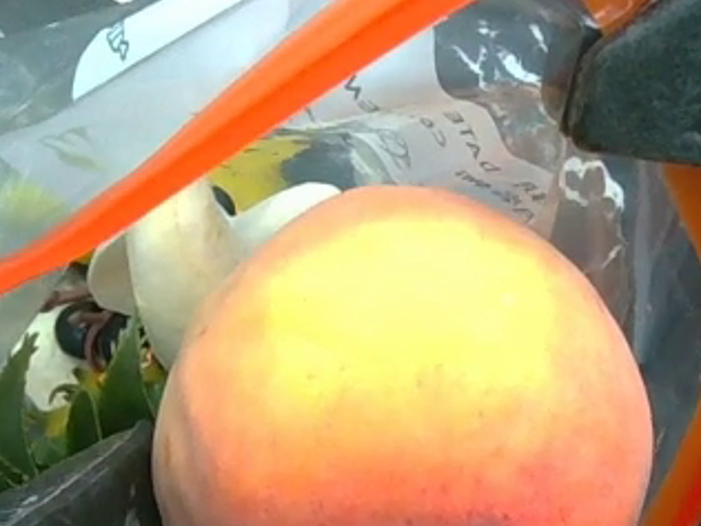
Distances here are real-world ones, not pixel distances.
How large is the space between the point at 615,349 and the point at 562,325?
0.034 ft

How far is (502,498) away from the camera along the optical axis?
0.353 feet

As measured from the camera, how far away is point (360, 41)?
4.11 inches

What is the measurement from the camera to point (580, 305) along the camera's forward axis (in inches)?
4.67

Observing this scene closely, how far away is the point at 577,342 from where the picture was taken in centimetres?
11.5

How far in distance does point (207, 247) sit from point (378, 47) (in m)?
0.044

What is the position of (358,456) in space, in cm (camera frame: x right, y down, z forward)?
(0.1, 2.2, 10.8)

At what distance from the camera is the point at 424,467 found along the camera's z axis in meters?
0.107

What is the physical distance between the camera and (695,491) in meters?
0.145

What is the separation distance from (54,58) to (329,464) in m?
0.301

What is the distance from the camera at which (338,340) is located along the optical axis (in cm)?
11.2

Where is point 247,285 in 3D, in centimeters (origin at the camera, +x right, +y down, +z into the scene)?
(-1.2, 0.3, 12.0)

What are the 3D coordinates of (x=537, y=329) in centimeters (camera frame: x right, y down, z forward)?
(2.3, 0.8, 11.3)

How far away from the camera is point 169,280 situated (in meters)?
0.136

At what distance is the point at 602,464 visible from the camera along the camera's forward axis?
11.2cm

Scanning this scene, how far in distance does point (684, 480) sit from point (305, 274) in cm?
7.3

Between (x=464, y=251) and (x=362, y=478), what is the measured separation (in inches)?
1.20
